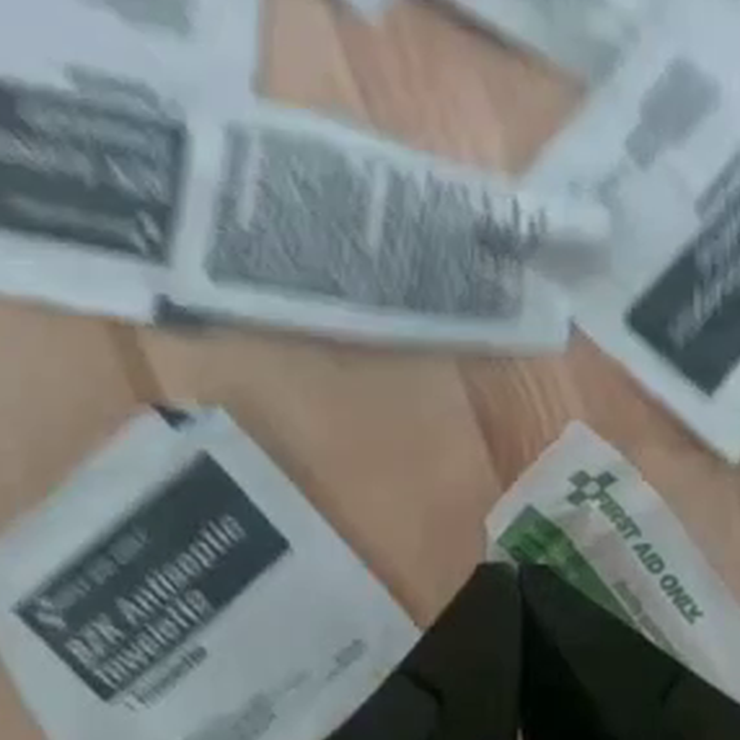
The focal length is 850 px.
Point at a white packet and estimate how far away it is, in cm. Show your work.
Position in the image: (195, 627)
Endpoints: (44, 734), (311, 508)
Size in the image = √((311 − 44)² + (734 − 508)²) = 350 px
Real size ≈ 5.2 cm
Depth = focal length × real size / size in the image = 850 × 5.2 / 350 = 12.6 cm
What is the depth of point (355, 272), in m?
0.124
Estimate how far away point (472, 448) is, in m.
0.132
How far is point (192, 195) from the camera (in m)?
0.121
